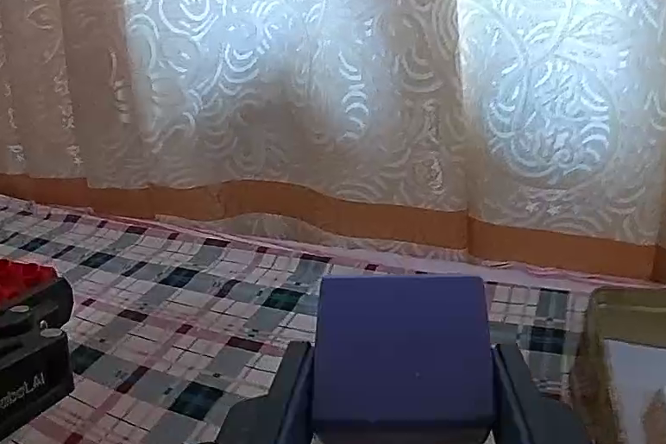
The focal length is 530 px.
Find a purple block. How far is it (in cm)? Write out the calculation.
Position in the image: (405, 363)
Edges: (314, 362), (491, 362)
Size in pixels = 491 - 314 = 177 px
Actual size ≈ 3.7 cm
Depth = focal length · actual size / size in pixels = 530 · 3.7 / 177 = 11.1 cm
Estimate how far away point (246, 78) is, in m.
0.410
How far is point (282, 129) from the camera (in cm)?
41.8
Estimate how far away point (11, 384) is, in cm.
10.4
